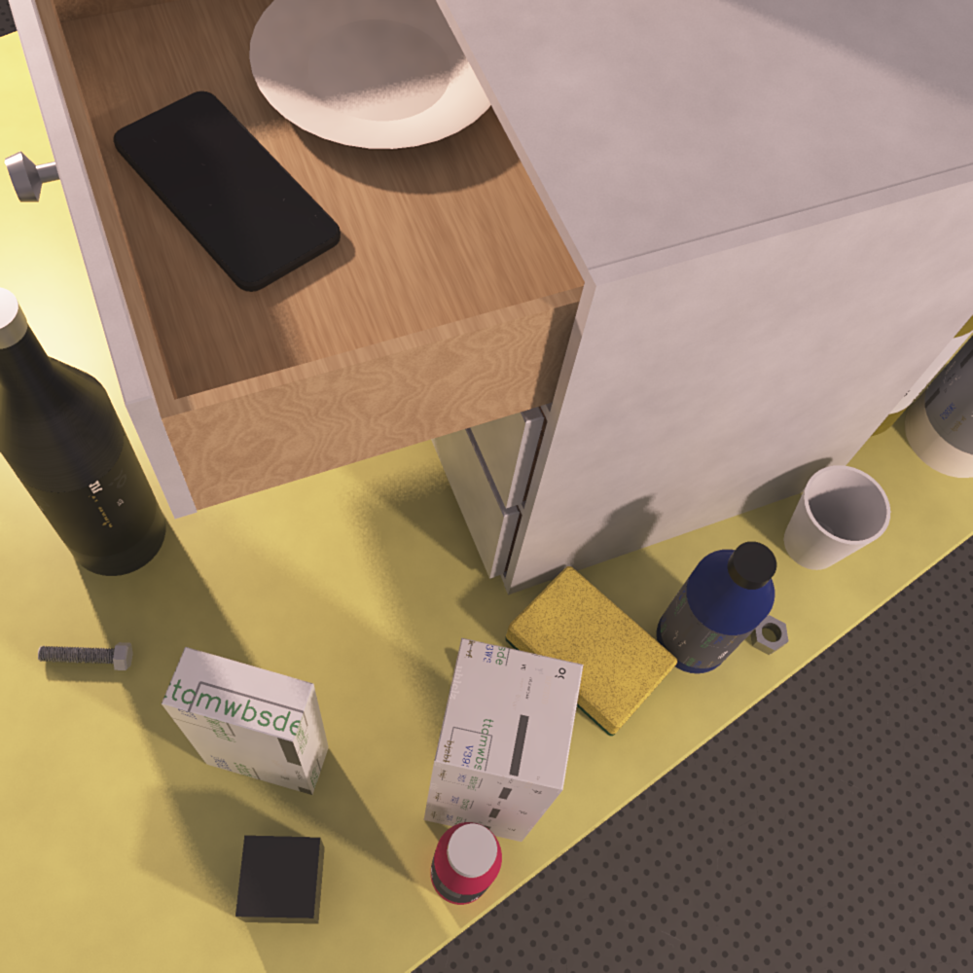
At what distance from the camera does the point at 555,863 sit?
164.5cm

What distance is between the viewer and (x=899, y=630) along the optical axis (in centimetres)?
187.3

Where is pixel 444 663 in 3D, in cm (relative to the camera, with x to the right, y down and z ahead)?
(-3.3, 13.8, 81.3)

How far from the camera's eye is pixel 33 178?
1.854ft

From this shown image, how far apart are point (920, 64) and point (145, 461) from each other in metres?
0.64

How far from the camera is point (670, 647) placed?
810mm

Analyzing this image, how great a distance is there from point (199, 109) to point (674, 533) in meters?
0.49

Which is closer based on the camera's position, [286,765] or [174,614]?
[286,765]

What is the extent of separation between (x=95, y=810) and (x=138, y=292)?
0.42 meters

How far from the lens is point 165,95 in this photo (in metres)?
0.69

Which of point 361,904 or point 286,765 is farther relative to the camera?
point 361,904

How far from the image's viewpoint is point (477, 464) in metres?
0.76

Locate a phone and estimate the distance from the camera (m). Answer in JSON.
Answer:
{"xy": [227, 190], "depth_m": 0.644}

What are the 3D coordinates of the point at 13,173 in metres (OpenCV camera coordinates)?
(-0.254, -0.168, 0.559)

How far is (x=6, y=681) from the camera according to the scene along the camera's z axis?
77.9 cm

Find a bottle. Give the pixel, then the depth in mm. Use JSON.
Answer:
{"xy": [465, 863], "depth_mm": 632}

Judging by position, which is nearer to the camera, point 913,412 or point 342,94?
point 342,94

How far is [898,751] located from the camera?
1772 millimetres

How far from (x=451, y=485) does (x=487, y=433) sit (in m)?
0.17
